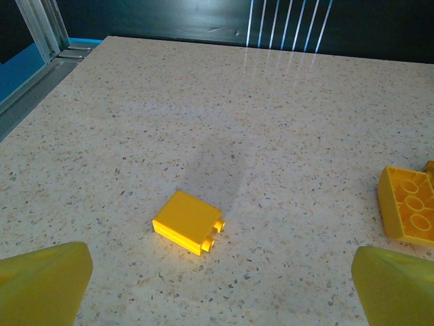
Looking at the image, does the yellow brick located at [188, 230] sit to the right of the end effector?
No.
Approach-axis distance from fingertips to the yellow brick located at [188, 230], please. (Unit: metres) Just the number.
0.069
